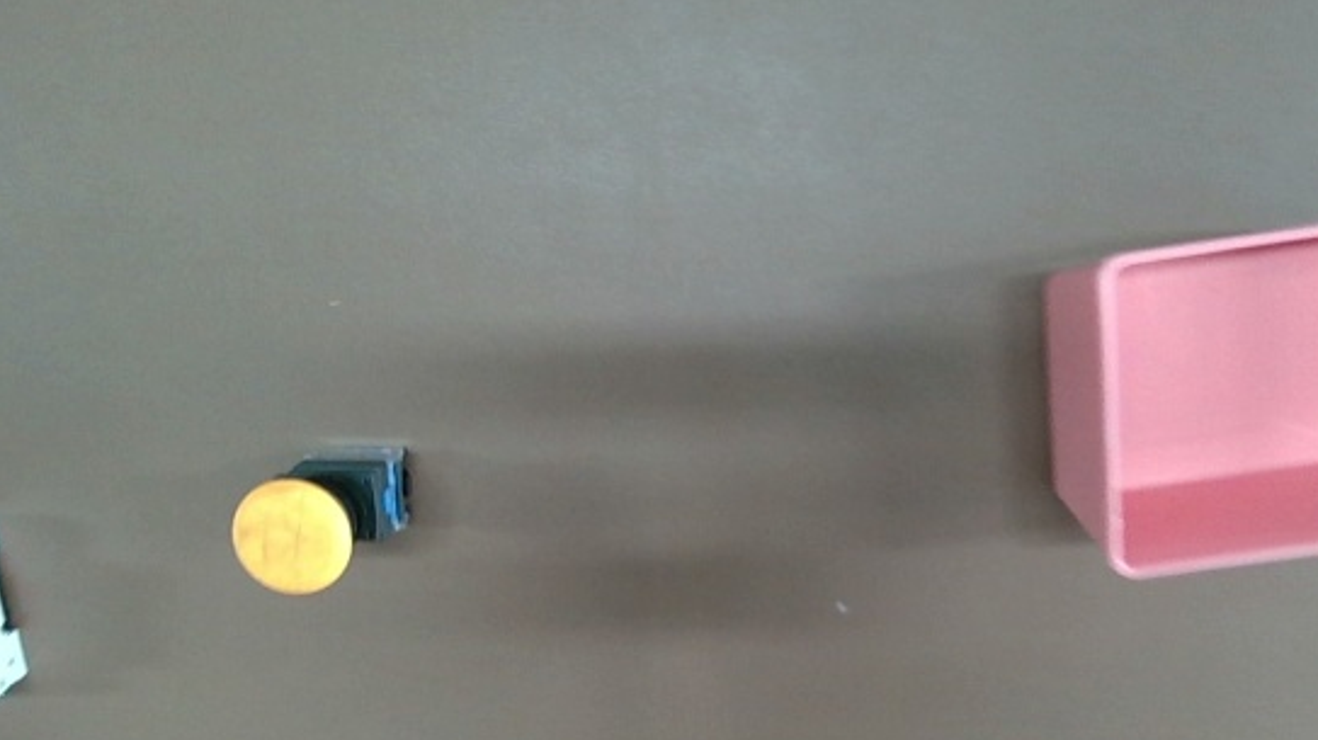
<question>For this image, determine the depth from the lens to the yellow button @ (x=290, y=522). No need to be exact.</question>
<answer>Approximately 12 inches.</answer>
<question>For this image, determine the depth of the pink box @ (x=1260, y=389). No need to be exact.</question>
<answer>Approximately 15 inches.</answer>
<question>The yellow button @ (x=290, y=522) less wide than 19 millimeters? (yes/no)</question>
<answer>no</answer>
